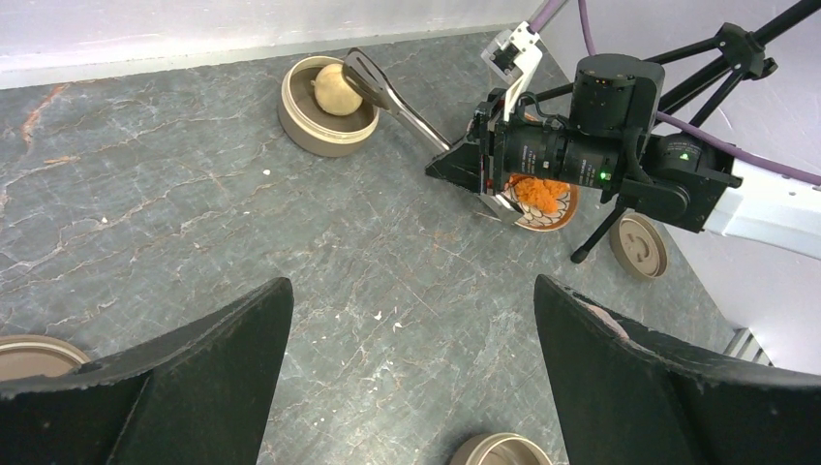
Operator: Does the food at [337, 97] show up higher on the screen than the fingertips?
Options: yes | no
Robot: yes
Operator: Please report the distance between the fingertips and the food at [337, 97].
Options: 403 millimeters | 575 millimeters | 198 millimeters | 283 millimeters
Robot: 403 millimeters
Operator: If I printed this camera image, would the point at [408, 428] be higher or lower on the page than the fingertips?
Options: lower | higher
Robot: lower
